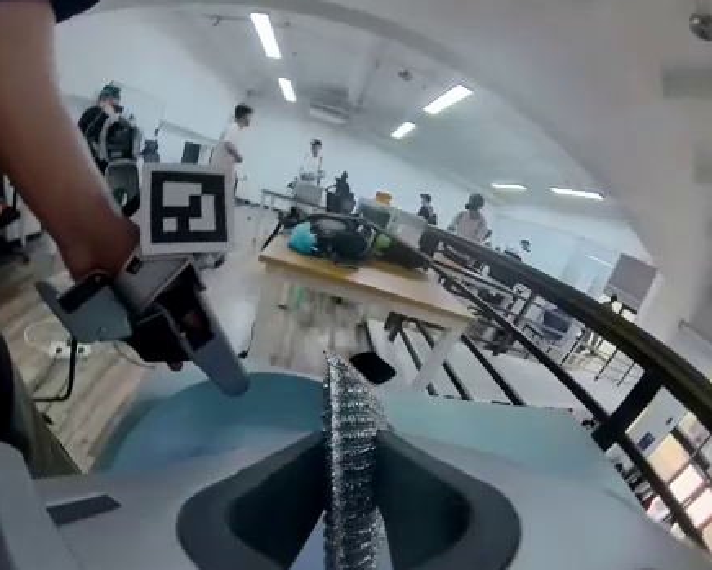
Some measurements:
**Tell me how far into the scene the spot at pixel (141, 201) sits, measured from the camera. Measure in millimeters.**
I'd estimate 126 millimeters.

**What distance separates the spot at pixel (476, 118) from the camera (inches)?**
I'd estimate 143.0 inches.

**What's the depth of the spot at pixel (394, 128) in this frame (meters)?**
I'd say 4.915 meters.

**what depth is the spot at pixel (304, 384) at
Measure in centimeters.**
Depth: 25.0 centimeters.

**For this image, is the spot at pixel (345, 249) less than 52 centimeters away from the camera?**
no

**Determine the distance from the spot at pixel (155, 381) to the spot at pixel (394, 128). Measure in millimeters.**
It's about 5972 millimeters.

